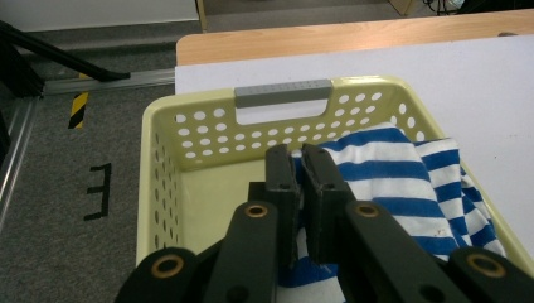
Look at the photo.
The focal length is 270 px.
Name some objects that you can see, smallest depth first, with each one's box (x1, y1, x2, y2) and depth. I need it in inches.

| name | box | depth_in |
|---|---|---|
| blue white striped cloth | [278, 124, 505, 303] | 5.1 |
| yellow plastic laundry basket | [137, 76, 534, 275] | 10.1 |

